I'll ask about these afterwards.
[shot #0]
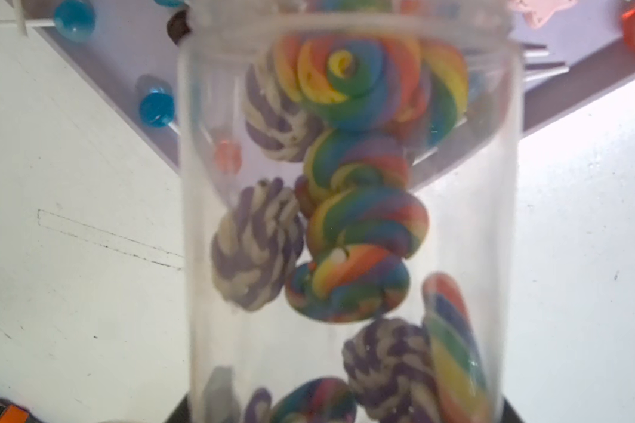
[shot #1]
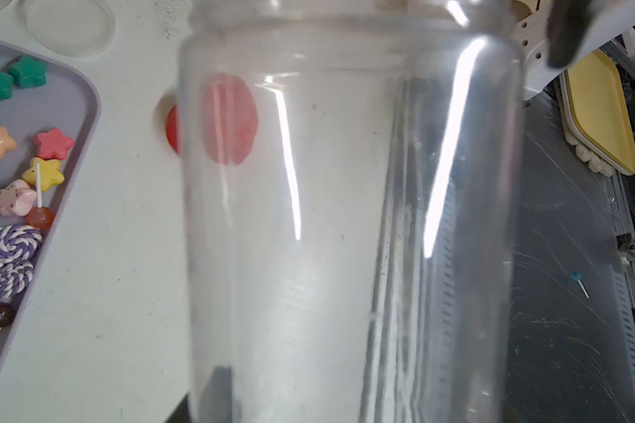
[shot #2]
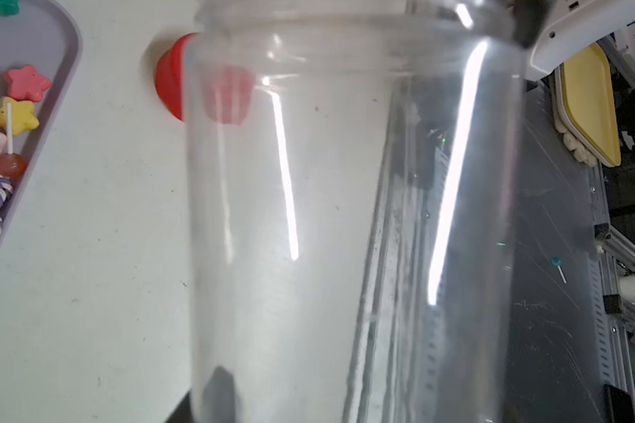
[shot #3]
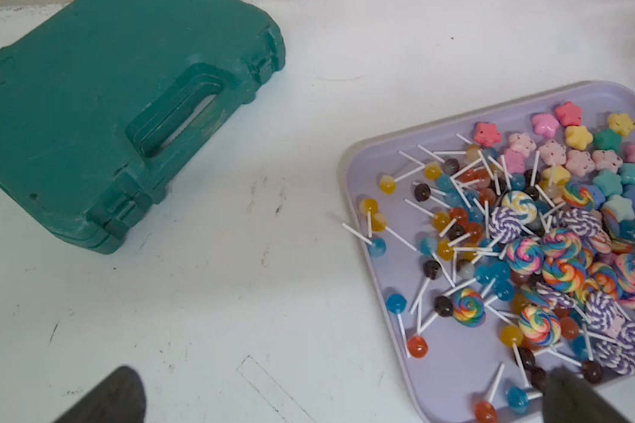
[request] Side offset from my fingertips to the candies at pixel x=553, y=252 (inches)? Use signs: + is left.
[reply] -6.2
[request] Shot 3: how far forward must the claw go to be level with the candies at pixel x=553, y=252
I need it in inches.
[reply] 7.1
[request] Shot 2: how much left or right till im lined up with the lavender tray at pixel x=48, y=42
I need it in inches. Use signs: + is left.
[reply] 8.2
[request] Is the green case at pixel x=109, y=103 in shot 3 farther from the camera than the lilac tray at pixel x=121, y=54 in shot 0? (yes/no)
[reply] Yes.
